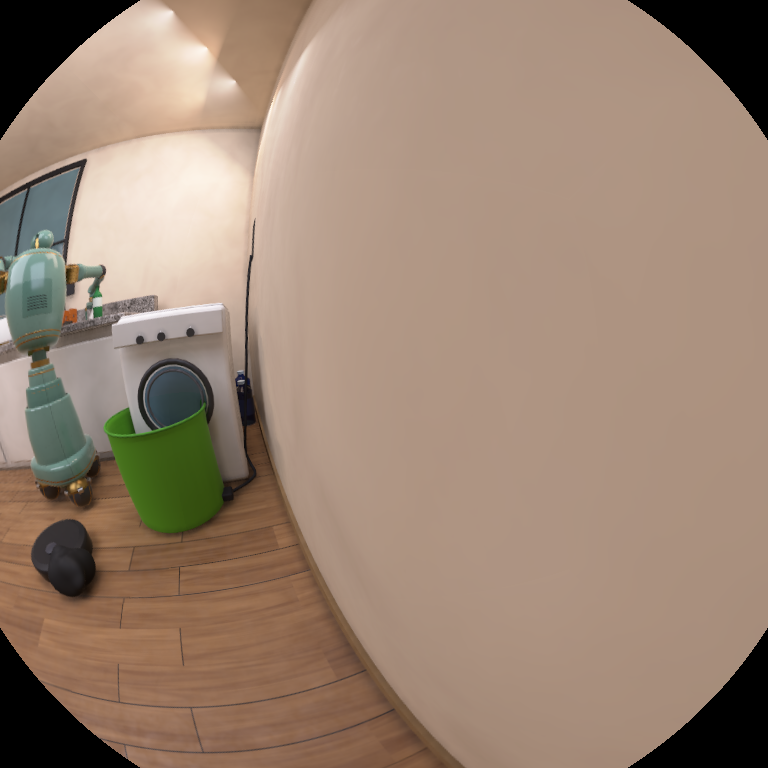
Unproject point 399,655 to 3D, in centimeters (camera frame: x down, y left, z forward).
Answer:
(35.3, -2.0, 23.1)

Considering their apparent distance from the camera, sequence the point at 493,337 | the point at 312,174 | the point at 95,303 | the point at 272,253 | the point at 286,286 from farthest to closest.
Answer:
the point at 95,303
the point at 272,253
the point at 286,286
the point at 312,174
the point at 493,337

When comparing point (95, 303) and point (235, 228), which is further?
point (235, 228)

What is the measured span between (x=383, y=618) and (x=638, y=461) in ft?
1.12

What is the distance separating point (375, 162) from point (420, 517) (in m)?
0.24

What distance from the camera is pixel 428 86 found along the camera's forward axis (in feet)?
0.28

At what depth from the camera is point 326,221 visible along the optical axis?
0.765 feet

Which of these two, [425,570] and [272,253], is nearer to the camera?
[425,570]

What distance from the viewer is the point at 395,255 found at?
0.471ft

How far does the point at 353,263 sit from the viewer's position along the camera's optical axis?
0.19 meters

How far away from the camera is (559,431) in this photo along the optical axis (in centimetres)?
7.6

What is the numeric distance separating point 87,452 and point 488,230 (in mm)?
1739

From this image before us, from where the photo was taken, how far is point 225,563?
0.68 metres

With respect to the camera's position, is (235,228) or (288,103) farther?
(235,228)

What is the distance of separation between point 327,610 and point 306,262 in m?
0.83

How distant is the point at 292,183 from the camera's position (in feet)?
1.19

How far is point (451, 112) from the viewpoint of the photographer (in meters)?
0.08

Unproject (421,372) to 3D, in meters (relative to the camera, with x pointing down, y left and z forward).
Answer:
(-0.006, -0.019, 0.139)

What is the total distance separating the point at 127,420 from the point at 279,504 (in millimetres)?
811

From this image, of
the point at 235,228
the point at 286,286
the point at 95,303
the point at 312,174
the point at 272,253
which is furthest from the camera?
the point at 235,228

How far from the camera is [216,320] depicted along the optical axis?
928 millimetres

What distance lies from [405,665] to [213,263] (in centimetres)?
258.6

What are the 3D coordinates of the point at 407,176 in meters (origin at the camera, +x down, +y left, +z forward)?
(-0.115, -0.013, 0.121)
